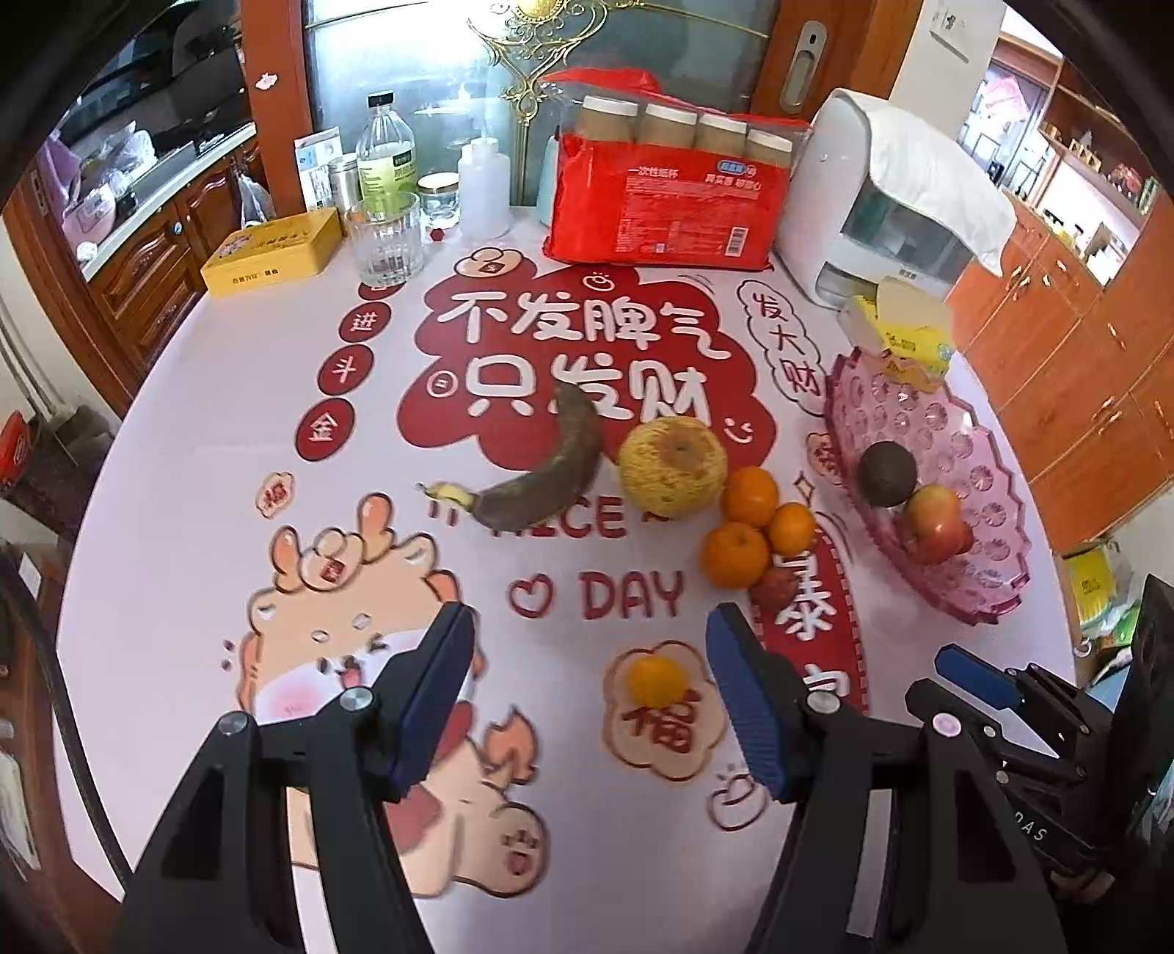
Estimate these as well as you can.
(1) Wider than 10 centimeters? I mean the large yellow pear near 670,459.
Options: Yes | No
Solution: No
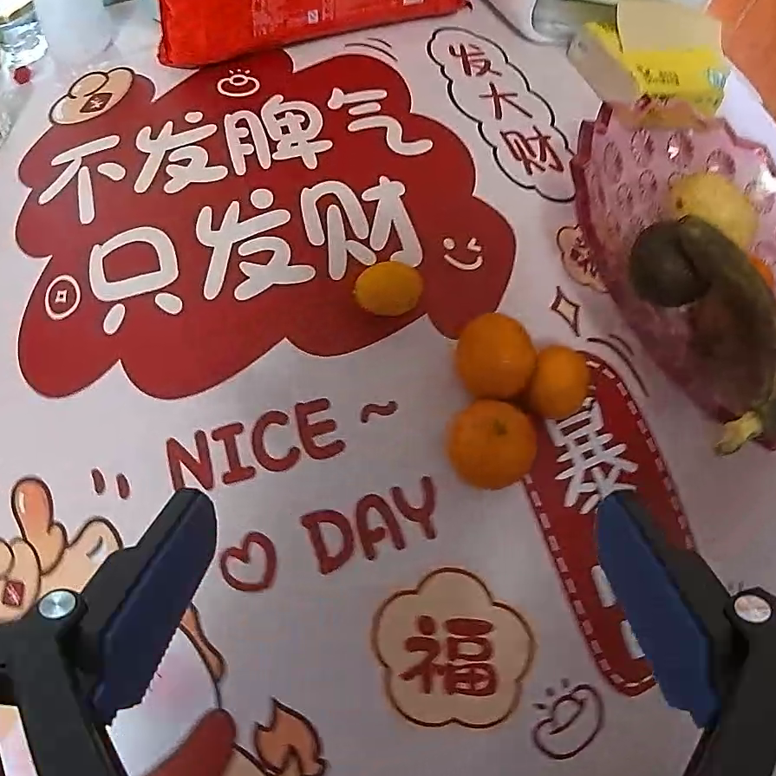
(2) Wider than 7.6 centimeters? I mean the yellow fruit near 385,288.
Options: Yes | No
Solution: No
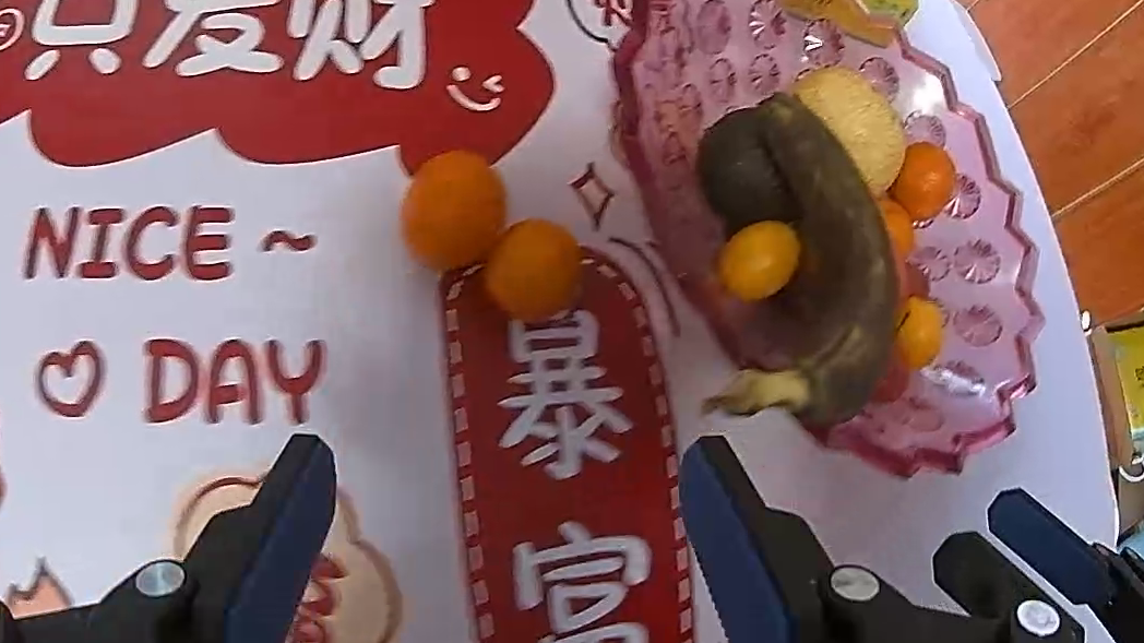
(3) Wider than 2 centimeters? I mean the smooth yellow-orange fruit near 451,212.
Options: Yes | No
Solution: Yes
